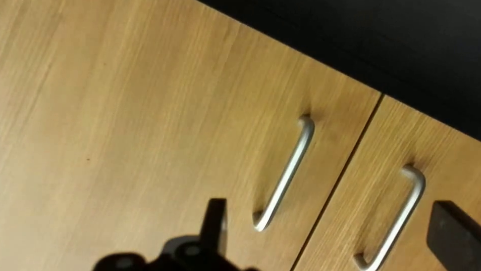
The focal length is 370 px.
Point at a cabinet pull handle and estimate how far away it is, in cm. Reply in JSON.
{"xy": [263, 216], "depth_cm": 30.0}
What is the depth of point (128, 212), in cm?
31.8
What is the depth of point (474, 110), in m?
0.67
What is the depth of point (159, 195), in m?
0.32
